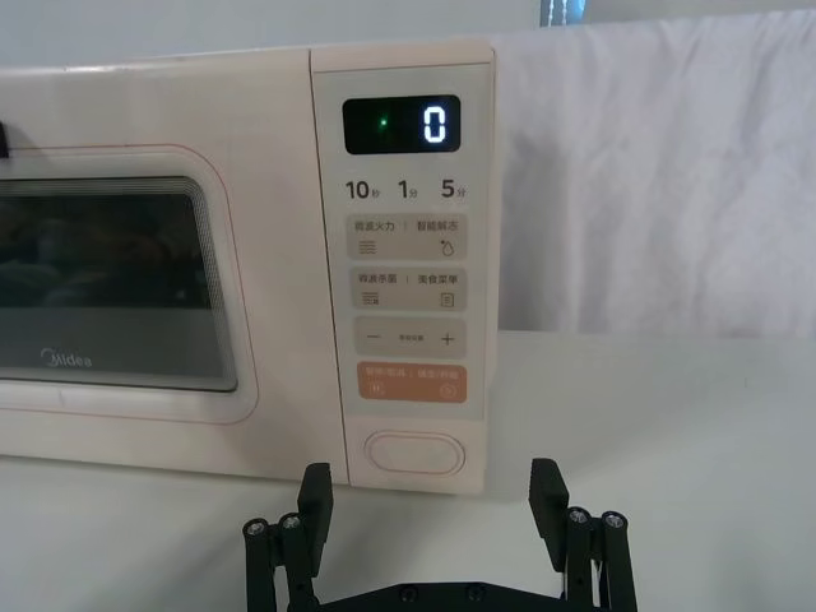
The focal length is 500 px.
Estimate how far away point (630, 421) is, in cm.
38.2
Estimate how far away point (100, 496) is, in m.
0.32
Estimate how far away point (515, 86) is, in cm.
55.8
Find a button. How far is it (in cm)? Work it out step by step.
Pixel: (415, 453)
Edge pixels: (365, 450), (464, 455)
Size in the image = sqrt((464 - 365)^2 + (455 - 450)^2) = 99 px
Actual size: about 5.8 cm
Depth = focal length * actual size / size in the image = 500 * 5.8 / 99 = 29.3 cm
